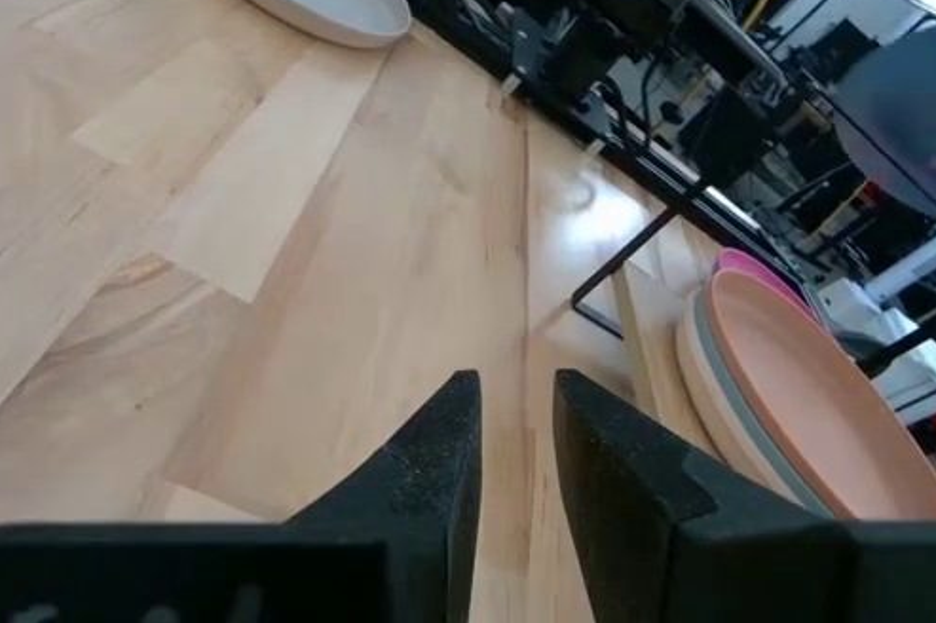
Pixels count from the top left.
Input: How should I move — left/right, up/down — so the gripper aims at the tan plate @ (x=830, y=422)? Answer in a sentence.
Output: The planar move that aligns the end effector with the tan plate @ (x=830, y=422) is 19.5 centimetres right and 13.6 centimetres down.
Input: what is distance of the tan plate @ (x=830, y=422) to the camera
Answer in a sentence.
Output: From the lens, the tan plate @ (x=830, y=422) is about 34.3 centimetres away.
